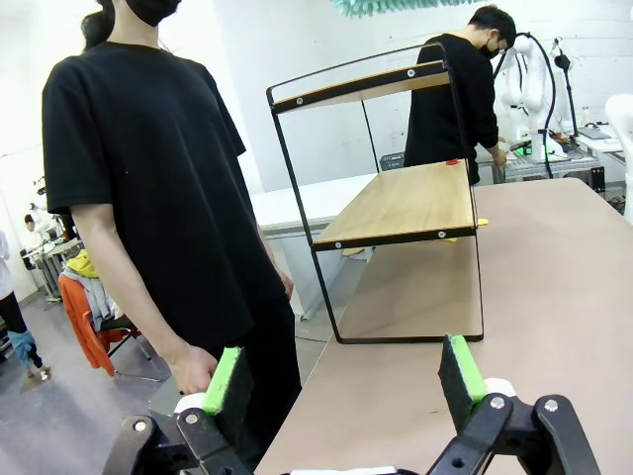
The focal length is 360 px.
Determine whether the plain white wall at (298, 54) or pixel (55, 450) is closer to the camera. pixel (55, 450)
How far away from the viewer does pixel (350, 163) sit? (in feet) 10.8
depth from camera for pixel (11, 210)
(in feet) 13.5
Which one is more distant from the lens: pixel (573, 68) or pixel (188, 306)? pixel (573, 68)
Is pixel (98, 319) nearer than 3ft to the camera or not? no
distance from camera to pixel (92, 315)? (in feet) 6.2
